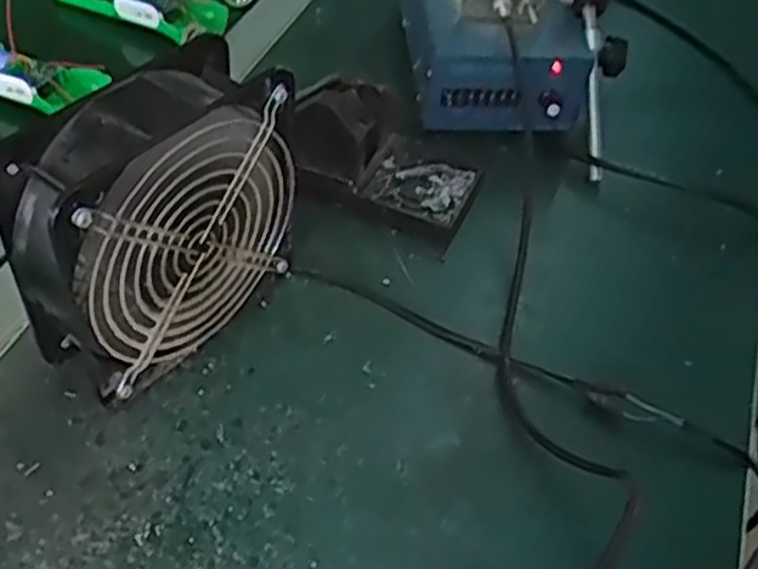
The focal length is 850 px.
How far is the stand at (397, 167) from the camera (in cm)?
53.3
